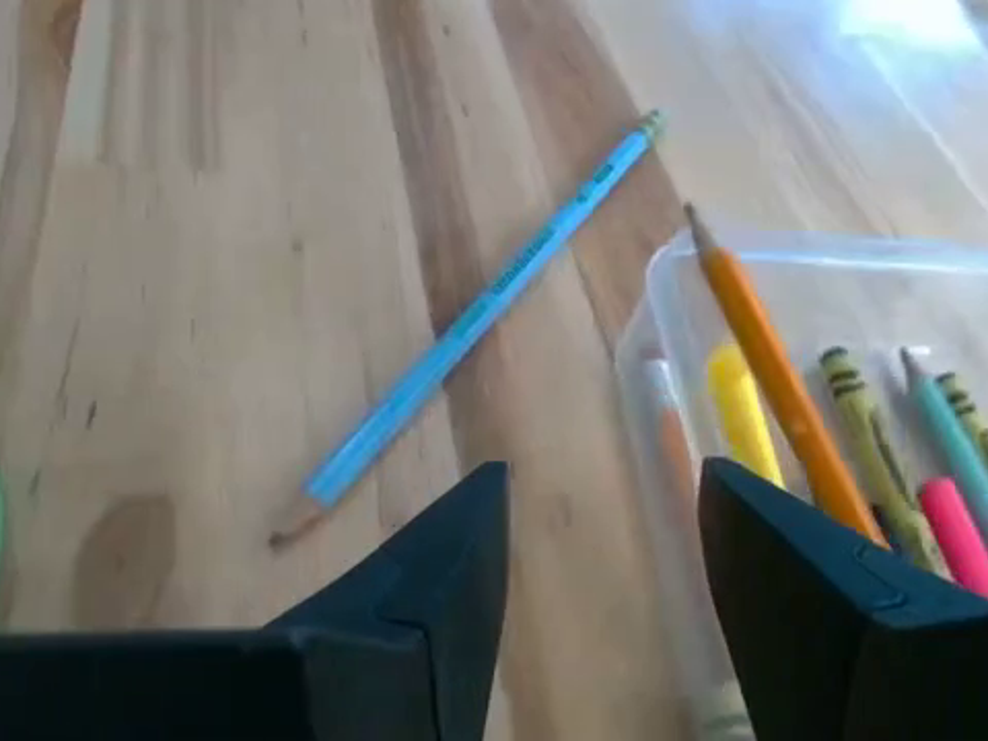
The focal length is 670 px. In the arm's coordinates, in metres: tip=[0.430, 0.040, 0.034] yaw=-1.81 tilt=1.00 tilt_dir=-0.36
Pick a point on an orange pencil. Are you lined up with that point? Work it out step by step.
Orange pencil: pixel (764, 353)
Spot straight below the gripper: (554, 573)
Error right in the image ≈ 0.046 m
Error up in the image ≈ 0.047 m
Image right, in the arm's axes = (cos(yaw), sin(yaw)) = (cos(-1.81), sin(-1.81)) = (-0.237, -0.972)
Image up, in the arm's axes = (-sin(yaw), cos(yaw)) = (0.972, -0.237)
Move = error right · image right + error up · image up = 0.046 · (-0.237, -0.972) + 0.047 · (0.972, -0.237) = (0.035, -0.056) m
Goal = tip + move = (0.430, 0.040) + (0.035, -0.056) = (0.465, -0.016) m
Distance to move = √(0.035² + (-0.056)²) = 0.066 m
Lined up (within 0.02 m)? 0.066 ≥ 0.02, so no
